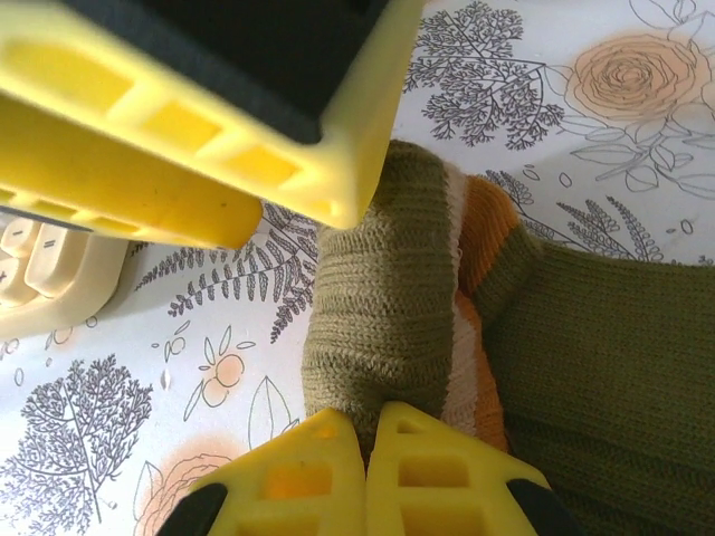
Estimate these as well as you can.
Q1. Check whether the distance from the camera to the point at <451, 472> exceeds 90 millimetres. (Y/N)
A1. N

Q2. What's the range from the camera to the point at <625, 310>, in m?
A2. The depth is 0.109 metres.

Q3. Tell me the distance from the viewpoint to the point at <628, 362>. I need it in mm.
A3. Depth: 103 millimetres.

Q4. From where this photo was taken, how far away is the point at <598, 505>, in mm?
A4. The depth is 96 millimetres.

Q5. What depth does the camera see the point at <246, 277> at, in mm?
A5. Roughly 156 millimetres.

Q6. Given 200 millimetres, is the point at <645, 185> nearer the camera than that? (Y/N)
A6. Y

